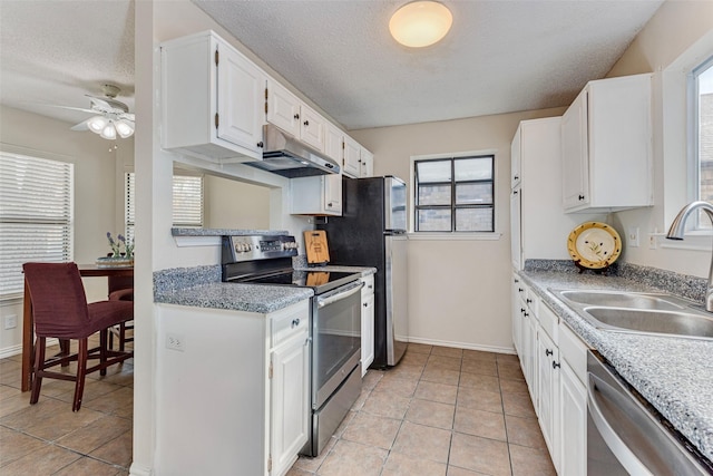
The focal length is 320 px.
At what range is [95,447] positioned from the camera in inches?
74.1

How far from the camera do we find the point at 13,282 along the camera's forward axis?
3332 millimetres

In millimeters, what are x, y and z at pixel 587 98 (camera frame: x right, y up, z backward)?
(1477, 890, -2045)

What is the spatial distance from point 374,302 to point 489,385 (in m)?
1.17

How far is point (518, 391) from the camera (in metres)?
2.54

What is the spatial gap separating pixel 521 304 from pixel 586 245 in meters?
0.65

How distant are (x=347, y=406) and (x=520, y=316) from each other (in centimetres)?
157

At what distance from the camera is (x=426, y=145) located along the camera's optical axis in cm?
374

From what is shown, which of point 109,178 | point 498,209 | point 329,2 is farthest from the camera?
point 109,178

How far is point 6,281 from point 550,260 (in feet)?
17.1

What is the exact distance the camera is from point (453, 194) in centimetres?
372

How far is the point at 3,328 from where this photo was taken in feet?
10.5

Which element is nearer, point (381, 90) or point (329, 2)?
point (329, 2)

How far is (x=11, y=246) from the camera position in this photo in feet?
10.9

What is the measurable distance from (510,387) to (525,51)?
8.47 ft

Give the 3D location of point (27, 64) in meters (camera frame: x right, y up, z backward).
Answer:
(-2.55, 1.34, -2.48)

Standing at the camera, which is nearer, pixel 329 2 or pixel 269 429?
pixel 269 429

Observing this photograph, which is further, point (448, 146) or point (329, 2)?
point (448, 146)

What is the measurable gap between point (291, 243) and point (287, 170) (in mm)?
593

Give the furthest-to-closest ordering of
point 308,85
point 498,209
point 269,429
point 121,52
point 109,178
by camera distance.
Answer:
1. point 109,178
2. point 498,209
3. point 308,85
4. point 121,52
5. point 269,429

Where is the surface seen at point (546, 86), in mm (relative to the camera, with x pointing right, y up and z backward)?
(1683, 1342, -2836)

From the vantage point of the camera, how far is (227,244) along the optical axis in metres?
1.98

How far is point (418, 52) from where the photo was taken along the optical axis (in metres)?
2.33
